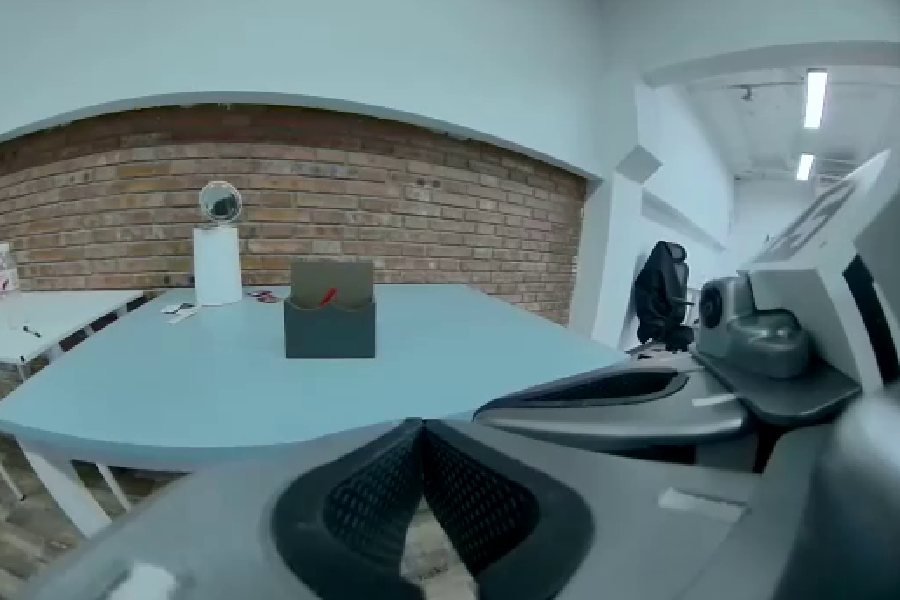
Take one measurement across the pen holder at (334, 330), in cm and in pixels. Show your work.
Physical span ≈ 14.9 cm
Edges: (285, 327), (374, 327)
Span in the image = 374 − 285 = 89 px
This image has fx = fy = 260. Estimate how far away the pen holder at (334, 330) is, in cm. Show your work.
Distance from the camera = focal length × physical span / span in the image = 260 × 14.9 / 89 = 43.5 cm
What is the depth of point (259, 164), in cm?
77.9
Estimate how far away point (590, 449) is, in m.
0.07
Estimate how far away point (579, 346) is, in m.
0.54
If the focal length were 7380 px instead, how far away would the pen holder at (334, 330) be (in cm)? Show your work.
Distance from the camera = focal length × physical span / span in the image = 7380 × 14.9 / 89 = 1235.5 cm
